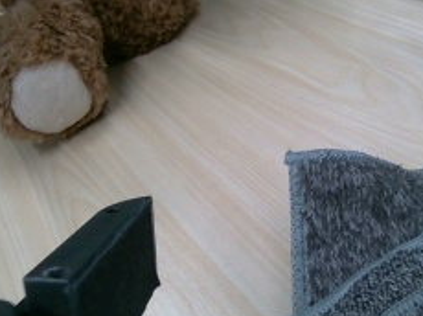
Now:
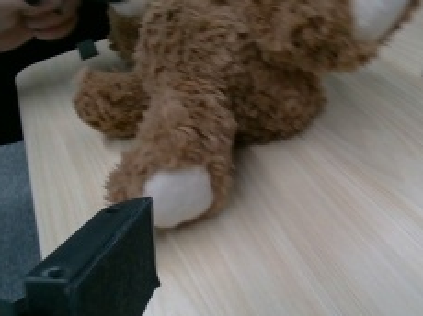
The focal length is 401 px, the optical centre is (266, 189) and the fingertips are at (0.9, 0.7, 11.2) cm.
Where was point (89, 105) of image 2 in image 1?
out of view
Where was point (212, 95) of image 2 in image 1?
out of view
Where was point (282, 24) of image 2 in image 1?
out of view
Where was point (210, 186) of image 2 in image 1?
[81, 82]
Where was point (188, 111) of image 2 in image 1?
[39, 10]
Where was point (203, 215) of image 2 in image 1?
[88, 116]
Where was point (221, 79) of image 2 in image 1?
out of view
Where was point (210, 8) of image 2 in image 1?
out of view
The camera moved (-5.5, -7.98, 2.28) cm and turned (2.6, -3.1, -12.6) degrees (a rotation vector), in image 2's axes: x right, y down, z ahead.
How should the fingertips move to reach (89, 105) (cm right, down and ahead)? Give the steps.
In image 1: out of view, so can't triangulate
Depth by eye ≈ 31.6 cm
Right of the camera = (x - centre x) × depth / focal length = (89 - 266) × 31.6 / 401 = -13.9 cm
Down from the camera = (y - centre y) × depth / focal length = (105 - 189) × 31.6 / 401 = -6.6 cm
Offset = (right, down, depth) - fingertips = (-13.9, -6.6, 31.6) - (0.9, 0.7, 11.2) = (-14.8, -7.3, 20.4) cm
Between the fingers? no
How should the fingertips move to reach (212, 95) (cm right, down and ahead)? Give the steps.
In image 1: out of view, so can't triangulate
Depth by eye ≈ 25.5 cm
Right of the camera = (x - centre x) × depth / focal length = (212 - 266) × 25.5 / 401 = -3.4 cm
Down from the camera = (y - centre y) × depth / focal length = (95 - 189) × 25.5 / 401 = -6.0 cm
Offset = (right, down, depth) - fingertips = (-3.4, -6.0, 25.5) - (0.9, 0.7, 11.2) = (-4.3, -6.7, 14.3) cm
Between the fingers? no
